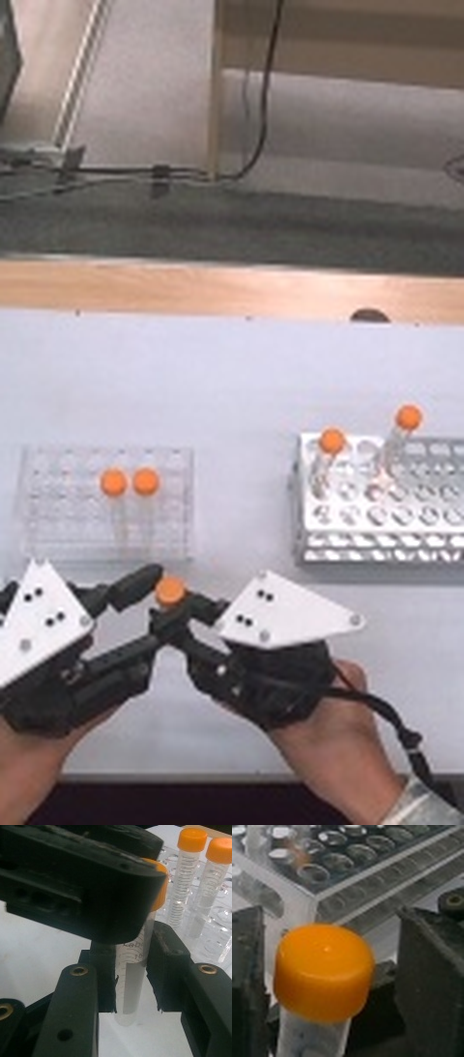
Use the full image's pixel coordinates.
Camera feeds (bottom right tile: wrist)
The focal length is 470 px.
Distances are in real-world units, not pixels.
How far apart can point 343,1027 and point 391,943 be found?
10.36 inches

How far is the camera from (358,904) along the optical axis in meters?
0.307

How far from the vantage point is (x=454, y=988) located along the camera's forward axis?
0.256 feet

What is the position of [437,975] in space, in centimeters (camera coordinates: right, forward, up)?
(1.5, 8.6, -0.6)

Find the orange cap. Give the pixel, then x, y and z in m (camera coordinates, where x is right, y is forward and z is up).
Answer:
[324,973], at (-0.005, 0.095, -0.006)

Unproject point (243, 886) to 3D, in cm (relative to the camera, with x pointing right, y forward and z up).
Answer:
(-6.8, 30.2, 3.5)

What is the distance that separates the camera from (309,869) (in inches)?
10.95

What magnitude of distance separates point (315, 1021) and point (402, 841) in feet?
0.823

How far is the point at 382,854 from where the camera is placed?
0.309m

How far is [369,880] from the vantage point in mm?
302

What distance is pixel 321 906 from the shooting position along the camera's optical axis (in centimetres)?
27.0

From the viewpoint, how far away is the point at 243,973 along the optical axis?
0.078 m

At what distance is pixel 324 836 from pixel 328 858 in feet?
0.099

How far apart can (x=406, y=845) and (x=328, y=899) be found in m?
0.085

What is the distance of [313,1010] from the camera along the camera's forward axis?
96 millimetres
